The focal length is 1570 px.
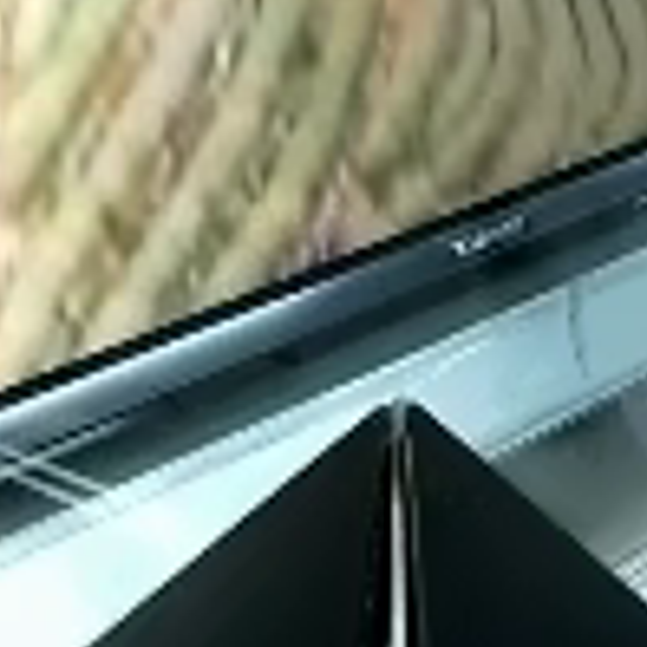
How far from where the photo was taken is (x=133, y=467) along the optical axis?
0.398 m

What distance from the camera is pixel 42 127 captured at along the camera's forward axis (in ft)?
1.224

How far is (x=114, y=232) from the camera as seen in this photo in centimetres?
38.7

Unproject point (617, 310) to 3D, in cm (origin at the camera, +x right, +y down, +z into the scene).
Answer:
(9.0, -0.4, 48.1)

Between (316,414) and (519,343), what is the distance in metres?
0.072

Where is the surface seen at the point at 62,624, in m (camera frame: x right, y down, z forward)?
(-0.064, 0.073, 0.391)

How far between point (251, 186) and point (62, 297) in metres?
0.059

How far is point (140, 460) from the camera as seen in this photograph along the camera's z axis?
1.307ft

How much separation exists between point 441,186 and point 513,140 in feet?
0.099

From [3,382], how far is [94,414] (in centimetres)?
2.5

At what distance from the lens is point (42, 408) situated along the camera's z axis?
0.381m

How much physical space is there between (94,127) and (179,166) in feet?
0.083

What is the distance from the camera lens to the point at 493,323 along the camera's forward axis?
0.453m

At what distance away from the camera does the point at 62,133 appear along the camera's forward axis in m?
0.376

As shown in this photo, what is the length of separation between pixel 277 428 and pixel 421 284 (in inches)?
2.52

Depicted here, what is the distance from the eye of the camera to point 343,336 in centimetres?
43.4

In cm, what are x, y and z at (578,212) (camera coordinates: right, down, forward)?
(7.9, -3.4, 48.1)

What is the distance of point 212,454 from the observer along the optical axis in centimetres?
40.7
